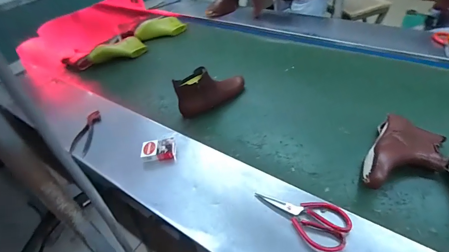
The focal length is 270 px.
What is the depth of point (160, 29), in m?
1.369
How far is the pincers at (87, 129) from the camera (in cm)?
86.7
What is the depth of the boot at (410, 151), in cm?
65.9
